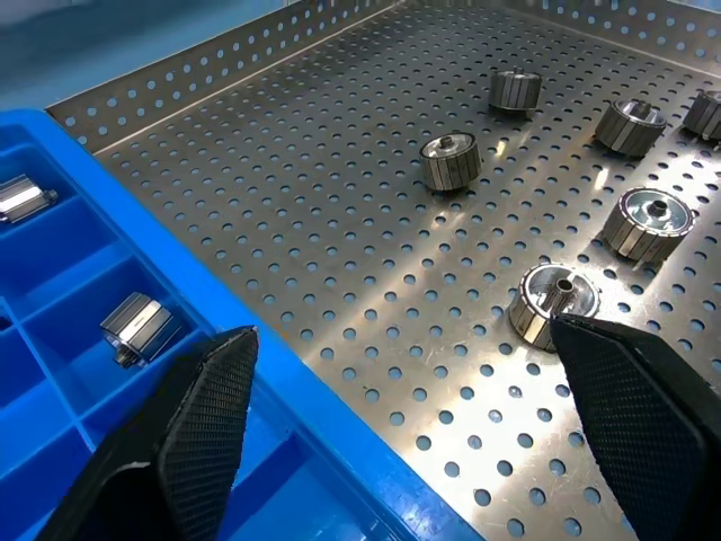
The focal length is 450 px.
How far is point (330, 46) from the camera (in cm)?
40.8
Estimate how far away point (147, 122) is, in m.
0.349
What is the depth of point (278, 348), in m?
0.155
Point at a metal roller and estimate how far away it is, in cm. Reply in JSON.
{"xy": [649, 220], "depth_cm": 23.8}
